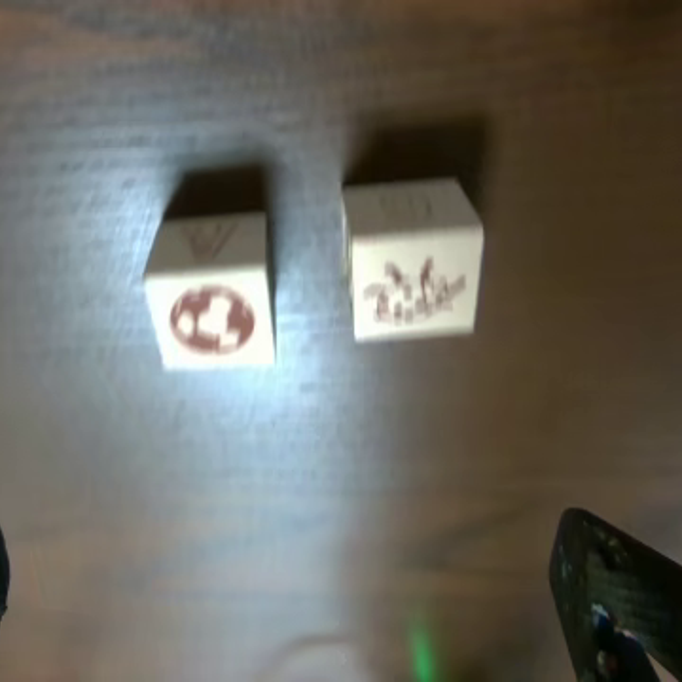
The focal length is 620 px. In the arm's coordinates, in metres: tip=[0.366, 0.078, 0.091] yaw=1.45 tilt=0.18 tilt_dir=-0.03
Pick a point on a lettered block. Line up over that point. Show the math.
Lettered block: at (207, 266)
Where the gripper would land: (264, 313)
Error right in the image ≈ -0.014 m
Error up in the image ≈ 0.011 m
Image right, in the arm's axes = (cos(yaw), sin(yaw)) = (cos(1.45), sin(1.45)) = (0.121, 0.993)
Image up, in the arm's axes = (-sin(yaw), cos(yaw)) = (-0.993, 0.121)
Move = error right * image right + error up * image up = -0.014 * (0.121, 0.993) + 0.011 * (-0.993, 0.121) = (-0.013, -0.013) m
Target = tip + move = (0.366, 0.078) + (-0.013, -0.013) = (0.353, 0.065) m
Distance to move = sqrt((-0.013)^2 + (-0.013)^2) = 0.018 m
Lined up already (within 0.02 m)? 0.018 < 0.02, so yes
